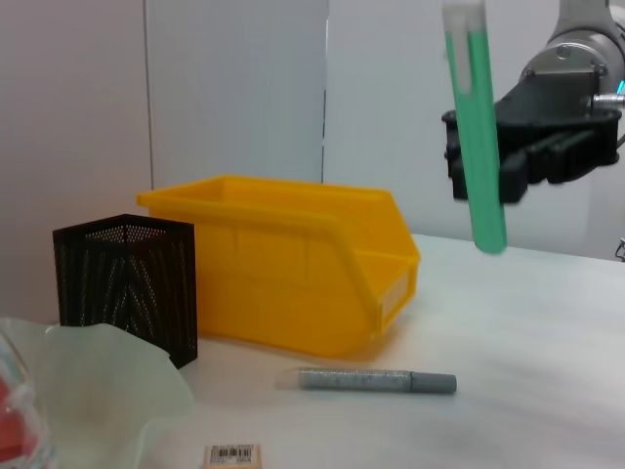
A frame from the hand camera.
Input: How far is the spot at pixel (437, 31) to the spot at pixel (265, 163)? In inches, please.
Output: Around 12.4 in.
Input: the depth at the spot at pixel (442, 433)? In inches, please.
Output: Depth: 15.1 in.
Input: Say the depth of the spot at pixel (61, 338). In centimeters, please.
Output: Maybe 39.4 cm.
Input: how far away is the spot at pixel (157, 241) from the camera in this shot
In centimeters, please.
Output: 41.9 cm, roughly.
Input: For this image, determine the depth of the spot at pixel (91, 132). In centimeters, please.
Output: The spot at pixel (91, 132) sits about 54.6 cm away.
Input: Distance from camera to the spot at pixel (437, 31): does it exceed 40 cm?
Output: Yes
